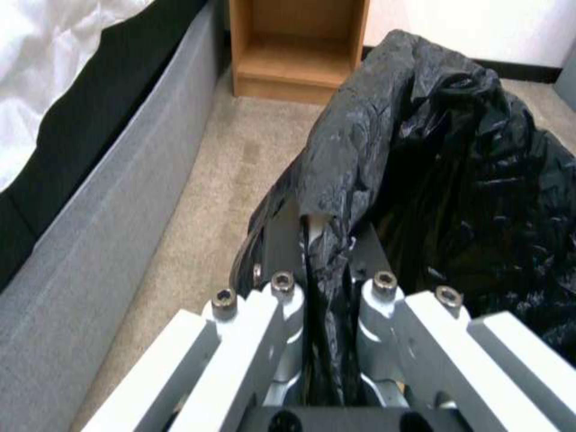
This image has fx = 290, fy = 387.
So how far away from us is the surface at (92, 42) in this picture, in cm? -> 34.4
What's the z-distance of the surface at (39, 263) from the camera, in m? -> 0.354
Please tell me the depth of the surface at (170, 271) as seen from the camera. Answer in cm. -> 57.5
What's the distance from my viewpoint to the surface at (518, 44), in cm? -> 109.6
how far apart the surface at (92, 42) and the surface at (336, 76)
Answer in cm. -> 73.3
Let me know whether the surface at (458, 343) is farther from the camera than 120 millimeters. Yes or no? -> No.
